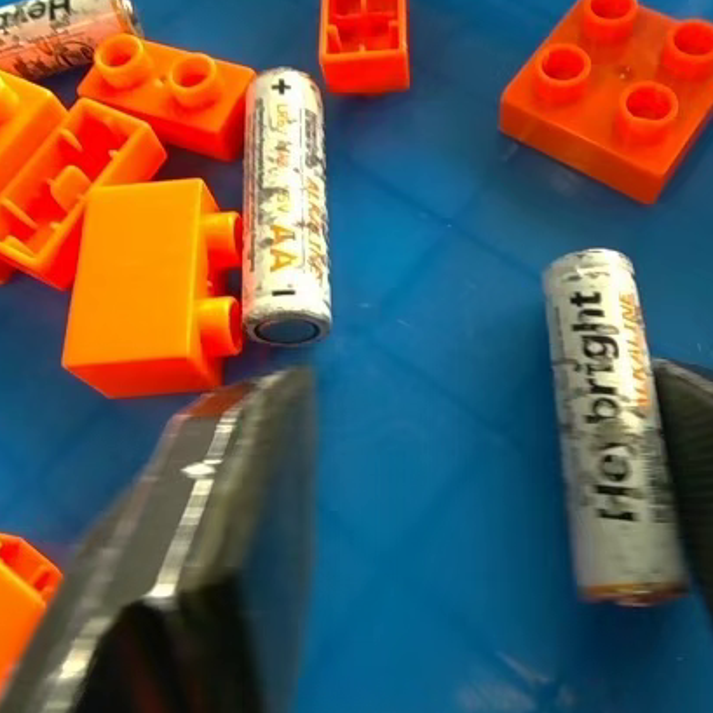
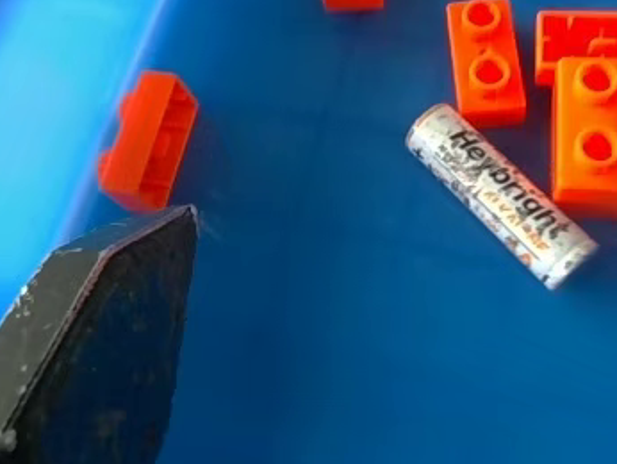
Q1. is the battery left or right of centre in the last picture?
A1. right

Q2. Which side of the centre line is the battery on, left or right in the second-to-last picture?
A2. right

